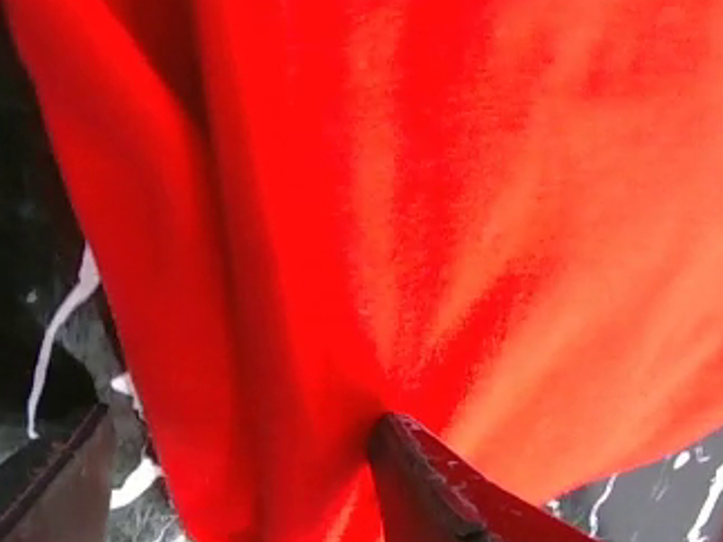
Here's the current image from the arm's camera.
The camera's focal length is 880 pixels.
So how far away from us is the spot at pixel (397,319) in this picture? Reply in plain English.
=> Looking through the camera, the spot at pixel (397,319) is about 15.7 cm away.
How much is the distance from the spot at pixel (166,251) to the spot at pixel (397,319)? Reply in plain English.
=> Straight-line distance, the spot at pixel (166,251) to the spot at pixel (397,319): 4.6 cm.
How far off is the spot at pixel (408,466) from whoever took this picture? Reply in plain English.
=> The z-distance from the camera to the spot at pixel (408,466) is 12.3 cm.
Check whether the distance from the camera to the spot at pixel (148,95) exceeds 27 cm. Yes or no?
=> no
